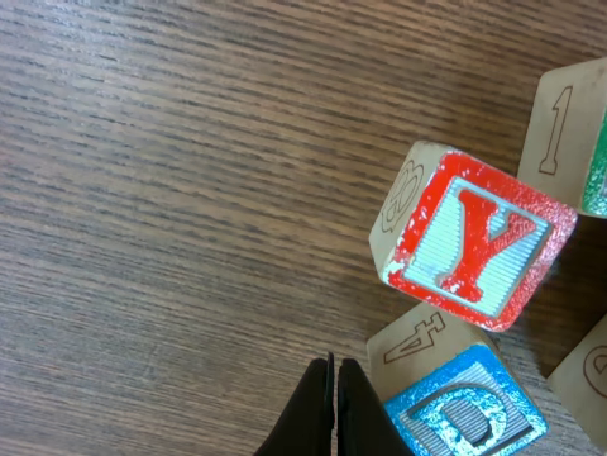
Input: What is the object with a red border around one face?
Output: A toy alphabet block
Input: What's the spatial distance between the blue-print cube at column 467, row 414 and the wooden block at column 602, row 365 (mm)? Format: JSON
Output: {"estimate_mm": 45}
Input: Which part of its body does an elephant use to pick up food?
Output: An elephant uses its trunk to pick up food.
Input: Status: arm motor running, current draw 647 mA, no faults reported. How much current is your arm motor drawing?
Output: My arm motor is drawing 647 mA.
Input: The blue-print cube at column 467, row 414 is how far from the camera (mm)? Format: JSON
Output: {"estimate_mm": 88}
Input: Estimate the distance from the camera to the spot at column 232, row 124. I need it in mm. Format: JSON
Output: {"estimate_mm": 107}
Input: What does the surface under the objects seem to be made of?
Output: Wood, or a wood-grain finish
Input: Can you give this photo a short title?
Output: Letter blocks on a brown tabletop
Input: What distance separates the wooden block at column 602, row 365 from the camera (mm)? Format: JSON
Output: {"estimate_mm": 102}
